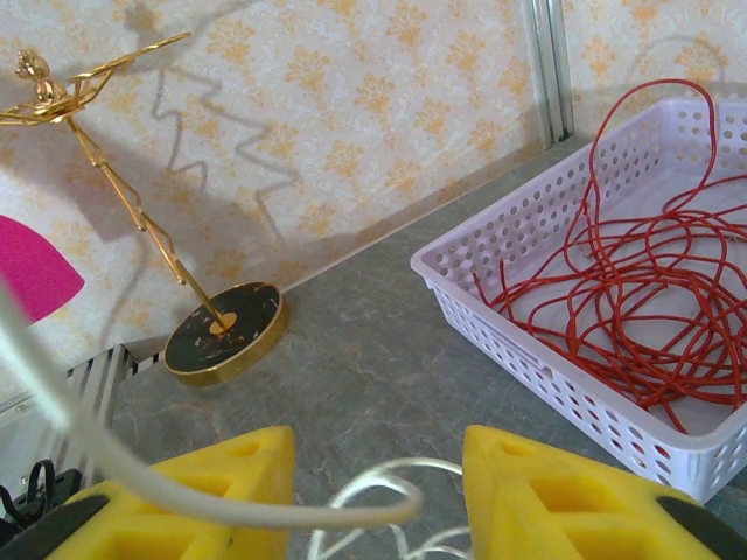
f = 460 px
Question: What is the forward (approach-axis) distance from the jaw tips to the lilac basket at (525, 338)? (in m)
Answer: 0.167 m

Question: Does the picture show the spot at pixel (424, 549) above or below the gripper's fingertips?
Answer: below

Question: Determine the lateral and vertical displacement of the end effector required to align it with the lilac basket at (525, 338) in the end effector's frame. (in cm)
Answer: right by 9.0 cm, down by 8.5 cm

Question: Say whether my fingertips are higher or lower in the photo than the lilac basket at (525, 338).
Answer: lower

